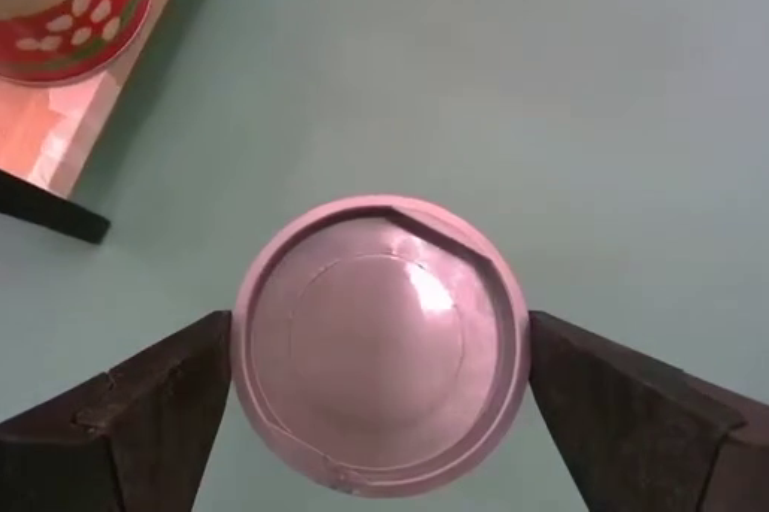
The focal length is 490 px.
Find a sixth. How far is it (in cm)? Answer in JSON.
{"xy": [375, 345], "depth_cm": 9.3}
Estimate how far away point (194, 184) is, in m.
0.189
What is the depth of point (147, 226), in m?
0.185
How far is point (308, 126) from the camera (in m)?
0.195
